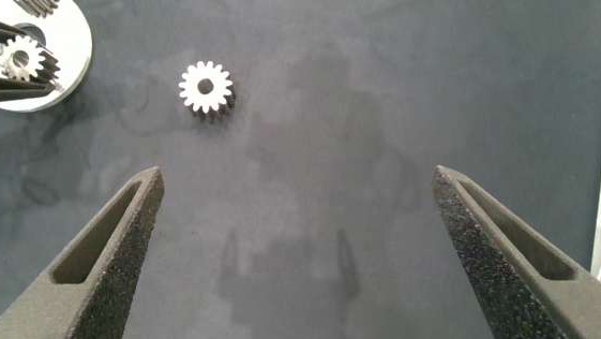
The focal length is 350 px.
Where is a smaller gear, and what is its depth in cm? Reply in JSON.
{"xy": [209, 96], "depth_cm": 32.1}
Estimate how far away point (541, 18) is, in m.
0.349
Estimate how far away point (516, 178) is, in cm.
33.2
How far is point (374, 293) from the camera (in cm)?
32.6
